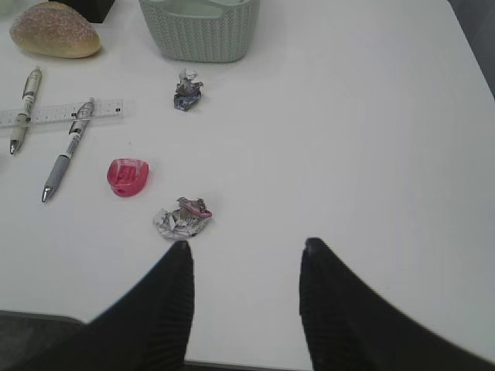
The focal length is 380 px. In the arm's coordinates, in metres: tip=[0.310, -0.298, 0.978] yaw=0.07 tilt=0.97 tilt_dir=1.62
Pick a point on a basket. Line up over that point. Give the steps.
Basket: at (212, 31)
Where the gripper would land: (235, 342)
Error right in the picture ≈ -0.027 m
Error up in the picture ≈ 0.352 m
Picture right, in the arm's axes = (cos(yaw), sin(yaw)) = (cos(0.07), sin(0.07)) = (0.998, 0.070)
Picture up, in the arm's axes = (-sin(yaw), cos(yaw)) = (-0.070, 0.998)
Move = error right · picture right + error up · picture up = -0.027 · (0.998, 0.070) + 0.352 · (-0.070, 0.998) = (-0.052, 0.349) m
New position = tip + move = (0.310, -0.298) + (-0.052, 0.349) = (0.258, 0.051) m
Length of the move = √((-0.052)² + 0.349²) = 0.353 m
Lined up before moving (within 0.02 m)? 0.353 ≥ 0.02, so no
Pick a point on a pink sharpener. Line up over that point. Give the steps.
Pink sharpener: at (128, 173)
Where the gripper would land: (235, 342)
Error right in the picture ≈ -0.109 m
Error up in the picture ≈ 0.160 m
Picture right, in the arm's axes = (cos(yaw), sin(yaw)) = (cos(0.07), sin(0.07)) = (0.998, 0.070)
Picture up, in the arm's axes = (-sin(yaw), cos(yaw)) = (-0.070, 0.998)
Move = error right · picture right + error up · picture up = -0.109 · (0.998, 0.070) + 0.160 · (-0.070, 0.998) = (-0.120, 0.152) m
New position = tip + move = (0.310, -0.298) + (-0.120, 0.152) = (0.190, -0.146) m
Length of the move = √((-0.120)² + 0.152²) = 0.194 m
Lined up before moving (within 0.02 m)? 0.194 ≥ 0.02, so no
